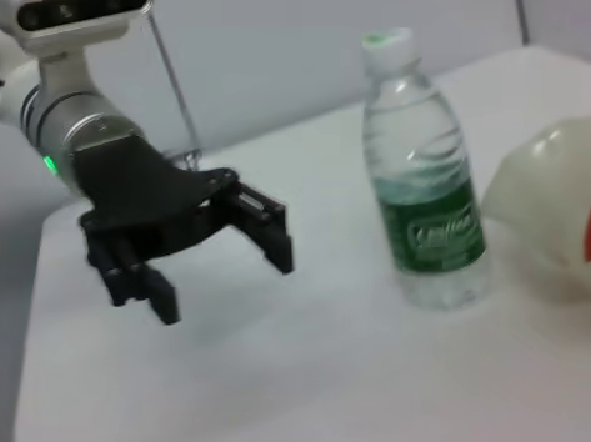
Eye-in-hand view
Distance (the bottle at (427, 186), the plate at (546, 219)) (inches): 4.2
real length of the bottle (inches): 7.0
true width of the bottle (inches): 2.3
